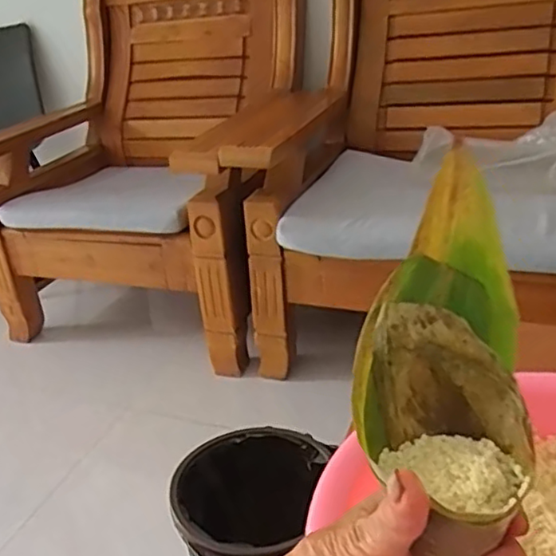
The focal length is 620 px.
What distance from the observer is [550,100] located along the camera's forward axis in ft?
4.93

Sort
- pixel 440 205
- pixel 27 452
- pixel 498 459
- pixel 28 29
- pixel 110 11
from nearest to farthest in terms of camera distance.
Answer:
pixel 498 459 < pixel 440 205 < pixel 27 452 < pixel 110 11 < pixel 28 29

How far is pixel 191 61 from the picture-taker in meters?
1.82

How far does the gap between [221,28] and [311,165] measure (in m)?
0.52

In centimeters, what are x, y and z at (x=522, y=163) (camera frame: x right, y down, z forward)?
(52.9, -24.7, 141.4)

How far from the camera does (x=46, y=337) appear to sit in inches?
70.02

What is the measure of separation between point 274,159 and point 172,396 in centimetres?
64.2

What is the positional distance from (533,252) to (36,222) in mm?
1139

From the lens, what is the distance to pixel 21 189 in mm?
1670

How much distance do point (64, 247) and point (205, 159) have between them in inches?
18.81

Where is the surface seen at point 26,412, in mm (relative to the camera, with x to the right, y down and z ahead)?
(-621, 333, 1492)

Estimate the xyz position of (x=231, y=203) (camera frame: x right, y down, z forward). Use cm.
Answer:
(-10.4, -16.4, 138.2)

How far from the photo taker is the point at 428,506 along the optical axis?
0.28 metres

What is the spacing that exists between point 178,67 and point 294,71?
0.37m

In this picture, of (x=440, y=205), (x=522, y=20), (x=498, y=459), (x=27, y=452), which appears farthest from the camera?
(x=522, y=20)

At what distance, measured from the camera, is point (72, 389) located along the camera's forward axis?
1.54m

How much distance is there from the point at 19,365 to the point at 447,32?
1.40 metres

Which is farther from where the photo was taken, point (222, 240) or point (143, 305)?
point (143, 305)

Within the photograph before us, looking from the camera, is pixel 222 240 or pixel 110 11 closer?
pixel 222 240

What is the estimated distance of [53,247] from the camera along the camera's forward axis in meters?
1.58

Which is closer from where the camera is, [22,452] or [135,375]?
[22,452]

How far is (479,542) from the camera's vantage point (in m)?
0.29

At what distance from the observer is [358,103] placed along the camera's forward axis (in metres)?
1.66
